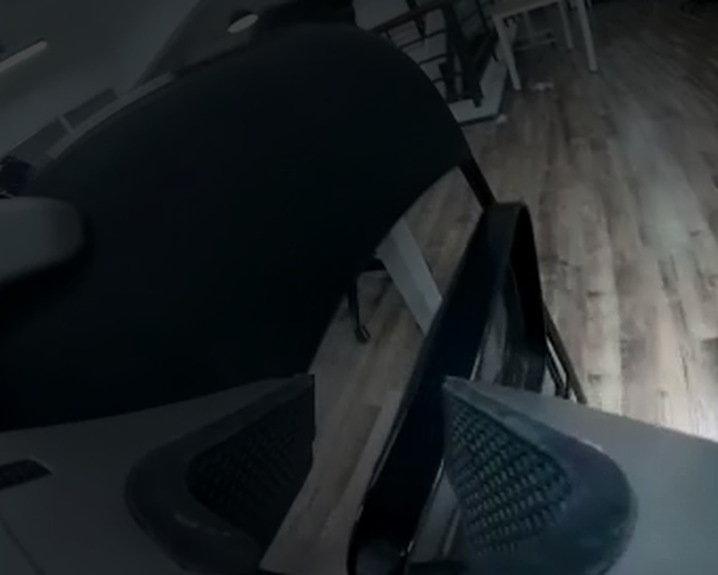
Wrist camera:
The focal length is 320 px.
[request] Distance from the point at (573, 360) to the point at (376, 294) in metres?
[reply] 0.85m
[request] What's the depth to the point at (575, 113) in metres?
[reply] 1.66m
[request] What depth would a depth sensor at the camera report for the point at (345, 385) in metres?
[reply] 1.21m
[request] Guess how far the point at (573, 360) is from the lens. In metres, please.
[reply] 0.85m
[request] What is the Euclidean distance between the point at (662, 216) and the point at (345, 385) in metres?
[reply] 1.39m
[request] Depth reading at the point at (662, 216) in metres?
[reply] 0.92m
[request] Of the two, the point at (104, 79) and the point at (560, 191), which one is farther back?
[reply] the point at (104, 79)
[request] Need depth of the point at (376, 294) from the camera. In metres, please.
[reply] 1.46m
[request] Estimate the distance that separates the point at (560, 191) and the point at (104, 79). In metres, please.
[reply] 5.55m
